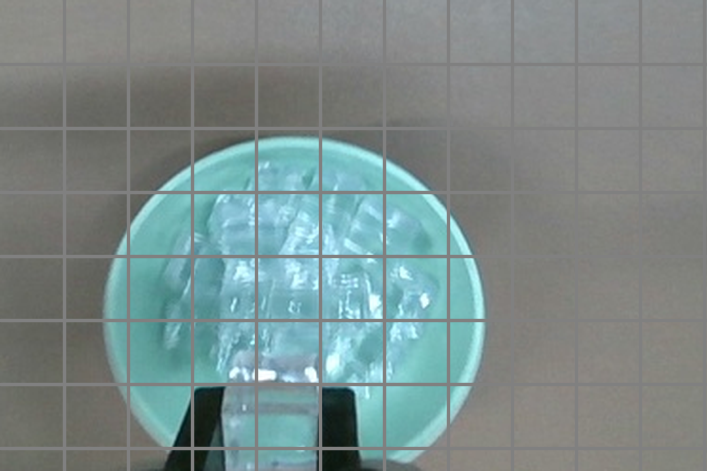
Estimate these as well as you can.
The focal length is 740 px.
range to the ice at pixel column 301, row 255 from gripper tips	12.6cm
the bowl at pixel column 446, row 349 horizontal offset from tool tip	5.9cm right
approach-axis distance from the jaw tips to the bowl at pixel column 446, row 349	11.0cm
